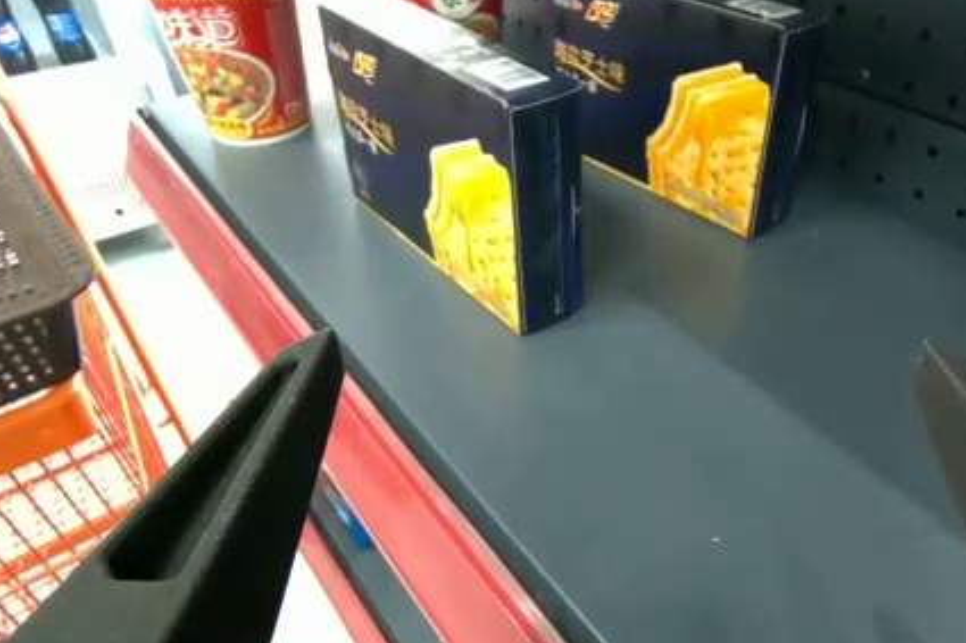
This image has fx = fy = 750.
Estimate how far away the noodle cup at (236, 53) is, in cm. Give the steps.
True span ≈ 6.8 cm
Opposite edges: (178, 61), (298, 45)
Span in pixels = √((298 − 178)² + (61 − 45)²) = 121 px
Depth = focal length × true span / span in pixels = 750 × 6.8 / 121 = 42.1 cm
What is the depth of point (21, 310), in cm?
42.7
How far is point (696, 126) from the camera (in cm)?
35.2
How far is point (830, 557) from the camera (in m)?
0.229
